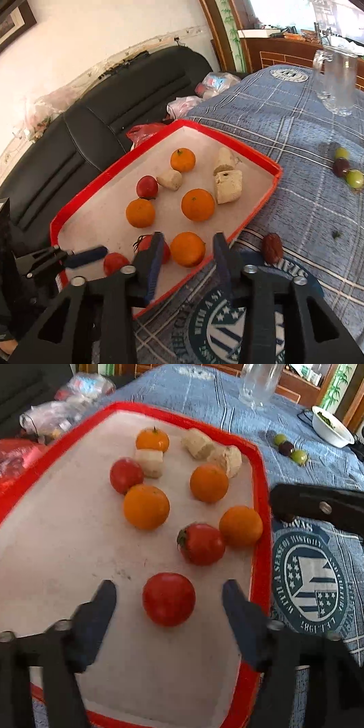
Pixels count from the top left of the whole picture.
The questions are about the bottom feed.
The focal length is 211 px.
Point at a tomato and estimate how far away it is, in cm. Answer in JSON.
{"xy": [168, 599], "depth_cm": 11.2}
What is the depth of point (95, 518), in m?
0.16
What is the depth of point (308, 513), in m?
0.10
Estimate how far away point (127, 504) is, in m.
0.14
